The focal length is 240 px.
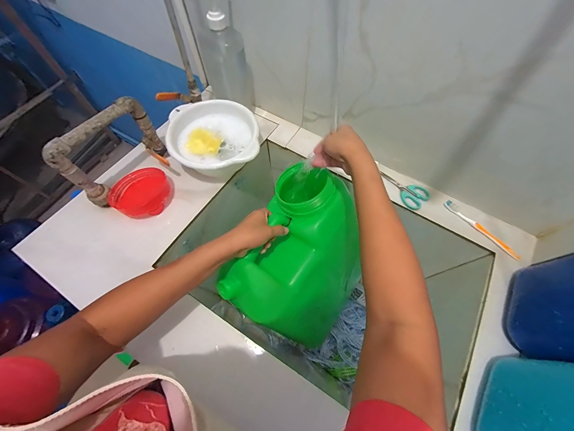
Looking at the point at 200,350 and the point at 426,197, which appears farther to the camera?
the point at 426,197

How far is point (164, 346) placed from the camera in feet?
1.399

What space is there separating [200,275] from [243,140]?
0.347 metres

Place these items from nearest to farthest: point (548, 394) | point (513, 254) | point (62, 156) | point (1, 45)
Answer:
point (548, 394) → point (62, 156) → point (513, 254) → point (1, 45)

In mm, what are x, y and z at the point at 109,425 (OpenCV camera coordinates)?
(-156, 185, 212)

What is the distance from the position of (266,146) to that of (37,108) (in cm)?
136.3

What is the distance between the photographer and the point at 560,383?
11.40 inches

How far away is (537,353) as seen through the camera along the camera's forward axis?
14.30 inches

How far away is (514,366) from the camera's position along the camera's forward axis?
35.5cm

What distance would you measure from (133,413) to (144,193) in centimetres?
40.5

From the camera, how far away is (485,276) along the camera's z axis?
48.9 cm

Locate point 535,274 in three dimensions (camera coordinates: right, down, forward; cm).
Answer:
(43.4, 10.3, 42.1)

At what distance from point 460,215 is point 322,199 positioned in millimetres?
330

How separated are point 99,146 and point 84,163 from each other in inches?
5.48

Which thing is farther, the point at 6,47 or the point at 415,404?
the point at 6,47

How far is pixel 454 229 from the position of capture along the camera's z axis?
20.76 inches

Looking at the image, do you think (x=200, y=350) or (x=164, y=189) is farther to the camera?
(x=164, y=189)

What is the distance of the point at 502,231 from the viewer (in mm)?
531

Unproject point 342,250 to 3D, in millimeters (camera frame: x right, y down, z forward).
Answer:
(117, 73, 508)

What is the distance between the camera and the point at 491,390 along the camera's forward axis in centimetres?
36.6

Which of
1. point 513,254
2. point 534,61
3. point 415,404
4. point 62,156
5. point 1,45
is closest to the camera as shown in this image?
point 415,404

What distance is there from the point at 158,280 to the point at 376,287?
28.4 centimetres

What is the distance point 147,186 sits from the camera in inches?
20.91
